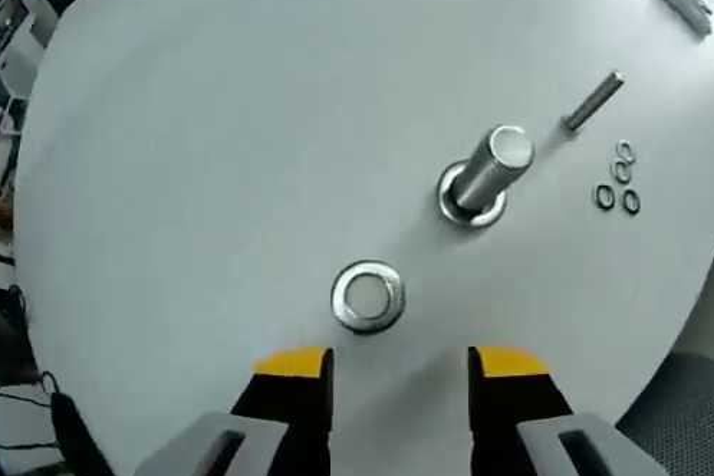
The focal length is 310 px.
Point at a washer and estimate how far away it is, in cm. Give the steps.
Position in the image: (362, 269)
Edges: (331, 297), (404, 297)
Size in pixels = 404 − 331 = 73 px
True size ≈ 3.7 cm
Distance from the camera = focal length × true size / size in pixels = 310 × 3.7 / 73 = 15.7 cm
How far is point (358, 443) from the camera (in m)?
0.13
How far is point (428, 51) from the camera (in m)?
0.19
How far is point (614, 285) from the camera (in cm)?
15.2
